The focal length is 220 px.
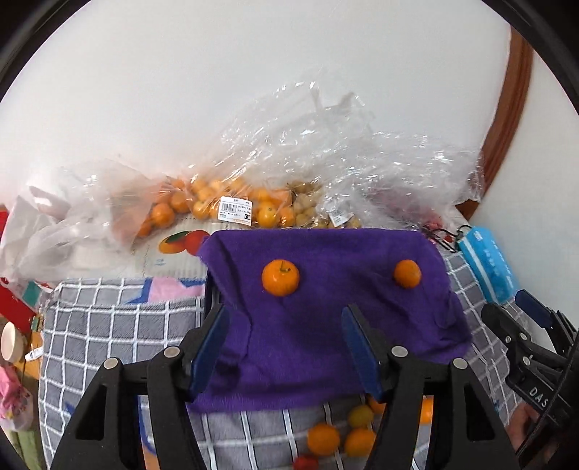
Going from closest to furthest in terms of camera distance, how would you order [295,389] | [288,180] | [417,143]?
[295,389] < [417,143] < [288,180]

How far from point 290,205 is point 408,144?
7.89 inches

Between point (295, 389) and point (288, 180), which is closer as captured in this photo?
point (295, 389)

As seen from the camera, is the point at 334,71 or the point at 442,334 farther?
the point at 334,71

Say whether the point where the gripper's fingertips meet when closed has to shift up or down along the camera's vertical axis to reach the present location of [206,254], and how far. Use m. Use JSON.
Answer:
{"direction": "up", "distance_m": 0.031}

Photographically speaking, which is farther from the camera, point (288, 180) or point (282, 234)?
point (288, 180)

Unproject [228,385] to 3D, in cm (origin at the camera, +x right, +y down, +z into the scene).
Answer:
(-5.3, 12.6, 17.8)

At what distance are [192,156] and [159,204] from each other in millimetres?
101

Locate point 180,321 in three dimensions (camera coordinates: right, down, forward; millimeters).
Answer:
(-120, 80, 226)

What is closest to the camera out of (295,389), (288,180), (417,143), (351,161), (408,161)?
(295,389)

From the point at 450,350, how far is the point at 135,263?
1.454 ft

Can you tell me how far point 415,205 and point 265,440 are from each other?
14.89 inches

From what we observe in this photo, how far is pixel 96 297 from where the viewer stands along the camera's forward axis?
221mm

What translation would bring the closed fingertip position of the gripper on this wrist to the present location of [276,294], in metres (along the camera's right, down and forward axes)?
(-0.010, 0.015, 0.123)

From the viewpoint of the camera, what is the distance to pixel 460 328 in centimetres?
22.3

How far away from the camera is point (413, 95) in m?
0.295

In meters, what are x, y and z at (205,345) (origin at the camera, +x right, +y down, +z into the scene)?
(-0.031, 0.036, 0.077)

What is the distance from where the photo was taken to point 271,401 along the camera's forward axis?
162mm

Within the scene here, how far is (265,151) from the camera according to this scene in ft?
0.978

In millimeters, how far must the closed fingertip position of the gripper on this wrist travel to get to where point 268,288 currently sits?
122

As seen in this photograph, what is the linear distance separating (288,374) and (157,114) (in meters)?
0.411

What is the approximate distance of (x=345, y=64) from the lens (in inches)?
10.00

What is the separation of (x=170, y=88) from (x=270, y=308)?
0.355 metres

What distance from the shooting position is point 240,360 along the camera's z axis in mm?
208

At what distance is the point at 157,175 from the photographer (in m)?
0.346

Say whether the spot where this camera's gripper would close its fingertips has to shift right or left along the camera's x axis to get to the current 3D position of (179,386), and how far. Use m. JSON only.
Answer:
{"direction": "left", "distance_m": 0.035}

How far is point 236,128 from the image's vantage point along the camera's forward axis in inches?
10.26
